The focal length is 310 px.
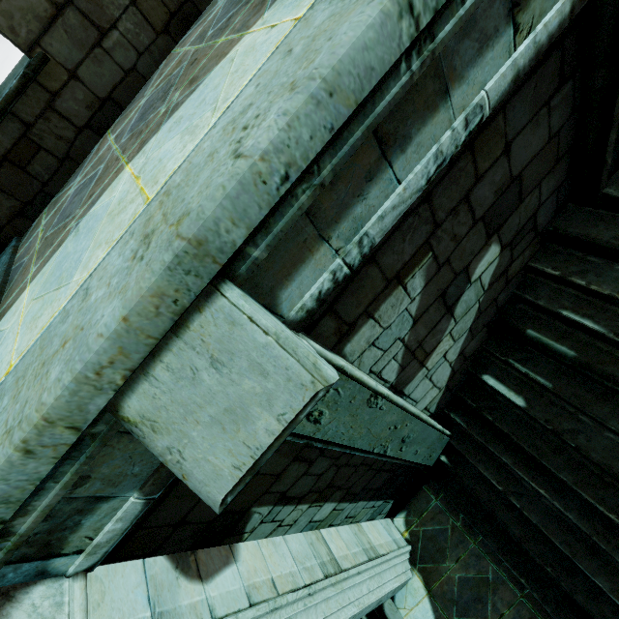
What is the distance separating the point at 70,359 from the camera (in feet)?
3.32

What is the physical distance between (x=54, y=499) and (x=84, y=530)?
47 cm

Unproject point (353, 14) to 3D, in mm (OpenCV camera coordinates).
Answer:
(137, -916, 963)

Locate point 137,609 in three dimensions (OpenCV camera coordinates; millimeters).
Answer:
(-940, 1645, 1695)

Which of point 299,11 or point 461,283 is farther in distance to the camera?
point 461,283

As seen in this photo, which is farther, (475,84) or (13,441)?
(475,84)

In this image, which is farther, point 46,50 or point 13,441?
point 46,50

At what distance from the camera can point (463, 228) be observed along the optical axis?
2387 millimetres

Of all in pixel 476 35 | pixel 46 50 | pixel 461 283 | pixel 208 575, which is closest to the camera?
pixel 476 35

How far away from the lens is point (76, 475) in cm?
122

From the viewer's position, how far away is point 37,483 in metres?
1.08

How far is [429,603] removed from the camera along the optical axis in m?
4.32

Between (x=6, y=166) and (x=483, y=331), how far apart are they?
18.8 feet

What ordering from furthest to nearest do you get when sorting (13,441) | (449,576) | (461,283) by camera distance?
(449,576) > (461,283) > (13,441)

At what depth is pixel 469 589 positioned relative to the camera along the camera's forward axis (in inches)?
164

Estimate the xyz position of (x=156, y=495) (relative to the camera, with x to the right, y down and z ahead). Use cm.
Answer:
(-82, 100, 165)

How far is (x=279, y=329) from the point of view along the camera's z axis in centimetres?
112

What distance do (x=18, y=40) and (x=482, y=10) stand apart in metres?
4.21

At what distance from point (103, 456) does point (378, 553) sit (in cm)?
396

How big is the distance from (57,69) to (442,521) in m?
7.48

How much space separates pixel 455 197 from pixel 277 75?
154 centimetres

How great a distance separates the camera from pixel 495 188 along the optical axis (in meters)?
2.35

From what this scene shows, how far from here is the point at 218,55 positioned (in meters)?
2.18
